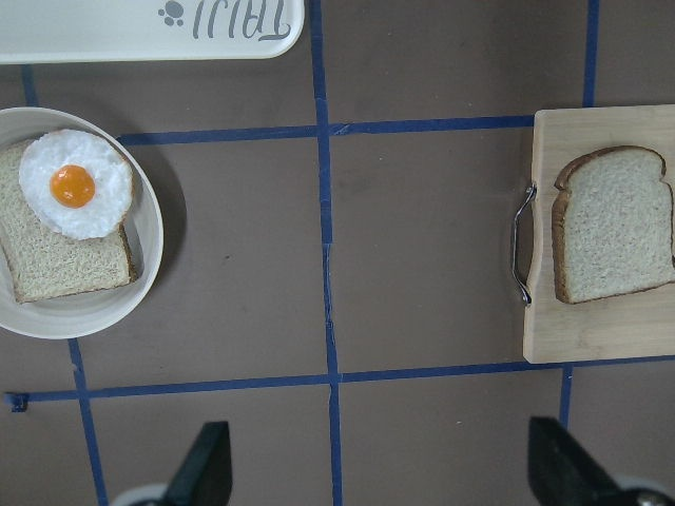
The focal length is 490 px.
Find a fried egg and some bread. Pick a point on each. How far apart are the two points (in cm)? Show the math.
Fried egg: at (74, 176), depth ≈ 39.9 cm
Bread: at (613, 206), depth ≈ 43.5 cm
Difference in the image plane ≈ 45.9 cm
Depth difference = 43.5 - 39.9 = 3.6 cm
Total distance = sqrt(difference in the image plane^2 + depth difference^2) = sqrt(45.9^2 + 3.6^2) = 46.0 cm
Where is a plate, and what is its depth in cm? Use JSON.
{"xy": [78, 315], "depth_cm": 44.2}
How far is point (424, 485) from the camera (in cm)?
51.6
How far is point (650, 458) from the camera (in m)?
0.520
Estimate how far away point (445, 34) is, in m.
0.415
